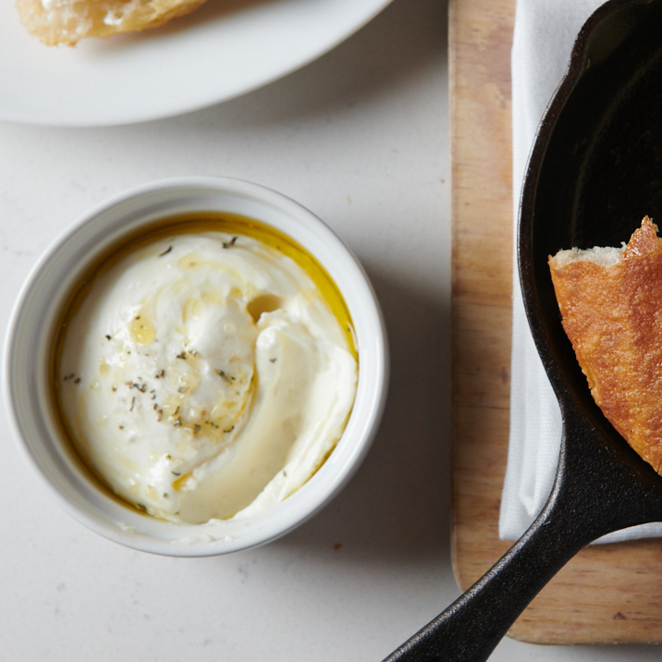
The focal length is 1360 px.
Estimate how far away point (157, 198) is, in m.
0.323
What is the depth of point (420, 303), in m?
0.356
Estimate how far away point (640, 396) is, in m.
0.294
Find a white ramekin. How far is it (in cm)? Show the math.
Pixel: (45, 324)
Endpoints: (18, 440), (362, 273)
Size in the image = sqrt((362 - 18)**2 + (440 - 273)**2) = 382 px
Physical size ~ 9.0 cm
Distance = focal length * physical size / size in the image = 1360 * 9.0 / 382 = 32.0 cm
